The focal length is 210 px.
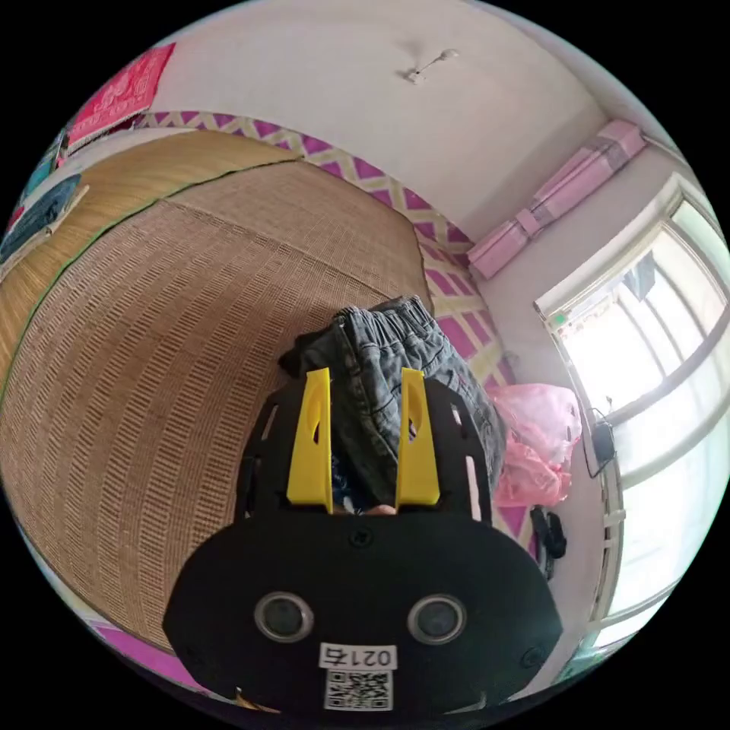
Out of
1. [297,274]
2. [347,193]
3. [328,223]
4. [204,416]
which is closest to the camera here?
[204,416]

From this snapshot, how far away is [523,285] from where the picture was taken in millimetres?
1294

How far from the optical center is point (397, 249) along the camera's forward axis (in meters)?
1.113

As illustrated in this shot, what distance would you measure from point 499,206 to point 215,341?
2.212 metres

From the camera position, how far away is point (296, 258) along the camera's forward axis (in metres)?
0.655

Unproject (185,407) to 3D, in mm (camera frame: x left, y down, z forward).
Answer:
(345, 65, 317)

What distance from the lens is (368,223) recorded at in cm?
109.5

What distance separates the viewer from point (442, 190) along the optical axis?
1.354 m

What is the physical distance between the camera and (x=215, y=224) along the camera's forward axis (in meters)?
0.527

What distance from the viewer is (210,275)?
458mm

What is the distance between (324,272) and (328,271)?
0.84 inches

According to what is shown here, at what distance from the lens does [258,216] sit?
651 millimetres

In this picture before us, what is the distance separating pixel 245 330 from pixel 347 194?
1.368 metres

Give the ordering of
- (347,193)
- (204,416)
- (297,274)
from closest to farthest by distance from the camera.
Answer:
(204,416) → (297,274) → (347,193)

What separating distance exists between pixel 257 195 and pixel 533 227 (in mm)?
1896

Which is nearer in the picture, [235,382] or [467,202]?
[235,382]

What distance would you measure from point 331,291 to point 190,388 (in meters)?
0.493

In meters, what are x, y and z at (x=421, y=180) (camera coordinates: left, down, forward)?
(-0.428, -1.563, 1.318)

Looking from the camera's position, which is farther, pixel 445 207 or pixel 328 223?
pixel 445 207

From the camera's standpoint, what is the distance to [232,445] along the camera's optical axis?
1.119 feet

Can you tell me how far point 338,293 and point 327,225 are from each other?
1.543ft

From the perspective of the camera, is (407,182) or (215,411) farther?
(407,182)

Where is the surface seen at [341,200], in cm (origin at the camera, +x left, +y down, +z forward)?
(17.0, -107.5, 109.4)
